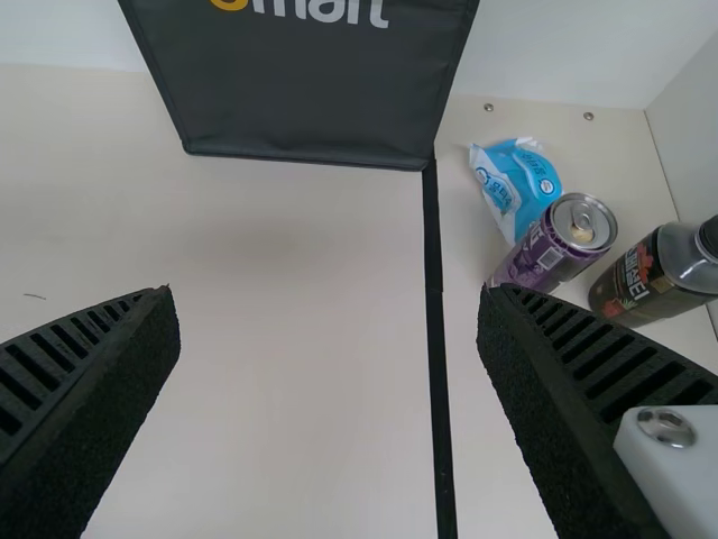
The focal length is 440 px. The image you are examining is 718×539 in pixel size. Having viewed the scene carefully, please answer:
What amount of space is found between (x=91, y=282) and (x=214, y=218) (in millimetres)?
140

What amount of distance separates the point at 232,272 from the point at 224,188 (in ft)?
0.352

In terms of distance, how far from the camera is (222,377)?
1.378 feet

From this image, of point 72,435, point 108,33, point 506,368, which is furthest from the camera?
point 108,33

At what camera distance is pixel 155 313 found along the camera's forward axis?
100 millimetres

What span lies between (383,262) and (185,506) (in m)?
0.294

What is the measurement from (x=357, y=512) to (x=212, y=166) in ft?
1.305

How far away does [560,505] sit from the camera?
71mm

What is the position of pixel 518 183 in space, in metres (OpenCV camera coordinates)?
(0.170, -0.092, 0.472)

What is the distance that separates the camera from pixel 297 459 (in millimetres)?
395

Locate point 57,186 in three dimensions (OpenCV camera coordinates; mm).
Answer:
(-342, -93, 493)

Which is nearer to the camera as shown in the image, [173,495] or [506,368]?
[506,368]

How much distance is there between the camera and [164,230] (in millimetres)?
480

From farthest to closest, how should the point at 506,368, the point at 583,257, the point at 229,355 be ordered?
1. the point at 229,355
2. the point at 583,257
3. the point at 506,368

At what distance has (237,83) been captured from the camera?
429 millimetres

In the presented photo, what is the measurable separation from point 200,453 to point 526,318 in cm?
37.8

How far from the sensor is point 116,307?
9.7cm

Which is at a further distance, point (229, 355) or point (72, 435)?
point (229, 355)

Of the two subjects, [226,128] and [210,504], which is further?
[226,128]

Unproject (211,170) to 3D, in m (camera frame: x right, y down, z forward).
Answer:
(-0.174, -0.116, 0.516)

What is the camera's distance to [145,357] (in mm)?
95

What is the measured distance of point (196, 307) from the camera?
1.466 feet

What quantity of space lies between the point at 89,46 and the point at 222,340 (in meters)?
0.415
